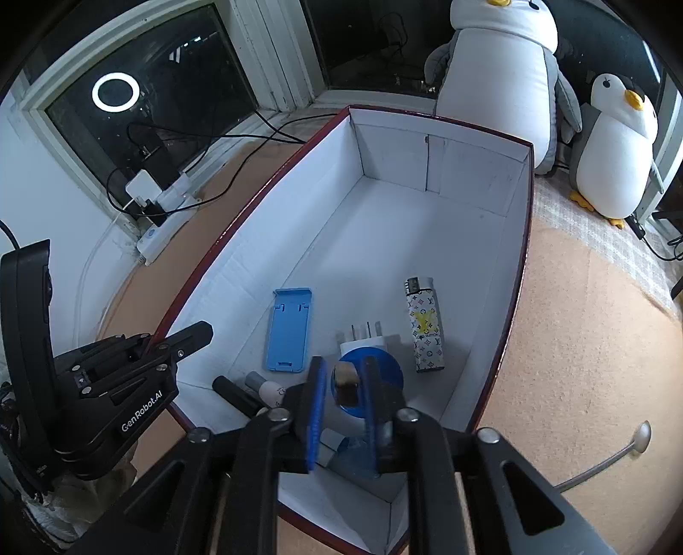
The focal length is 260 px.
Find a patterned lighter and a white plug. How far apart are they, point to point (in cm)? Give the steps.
Patterned lighter: at (425, 327), depth ~ 20.4 cm
White plug: at (365, 340), depth ~ 19.6 cm
Difference across the image ~ 5.0 cm
Depth difference = 20.4 - 19.6 = 0.8 cm
Total distance = sqrt(difference across the image**2 + depth difference**2) = sqrt(5.0**2 + 0.8**2) = 5.1 cm
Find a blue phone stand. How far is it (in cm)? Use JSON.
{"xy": [288, 331], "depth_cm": 23.3}
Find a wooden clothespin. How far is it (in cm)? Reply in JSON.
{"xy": [345, 382], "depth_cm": 11.1}
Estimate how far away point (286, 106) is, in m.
0.459
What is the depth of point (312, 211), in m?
0.254
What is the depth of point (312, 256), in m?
0.269
